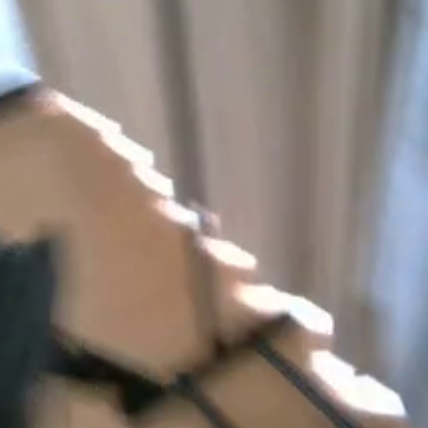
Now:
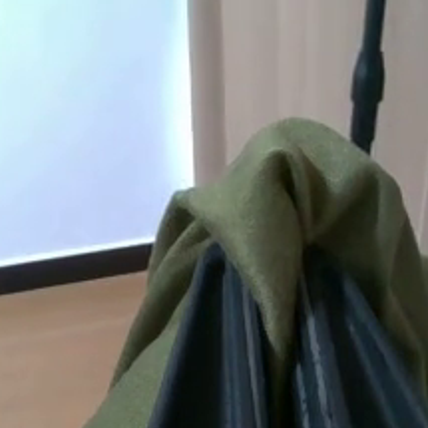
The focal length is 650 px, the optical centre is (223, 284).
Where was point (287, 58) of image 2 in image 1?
out of view
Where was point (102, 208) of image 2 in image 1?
out of view
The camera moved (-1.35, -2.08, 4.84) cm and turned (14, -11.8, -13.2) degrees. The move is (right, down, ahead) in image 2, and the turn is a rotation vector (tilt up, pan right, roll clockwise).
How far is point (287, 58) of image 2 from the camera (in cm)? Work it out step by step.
In image 1: out of view, so can't triangulate
Depth ≈ 99.6 cm
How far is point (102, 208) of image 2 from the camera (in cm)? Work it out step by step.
In image 1: out of view, so can't triangulate
Depth ≈ 202.1 cm
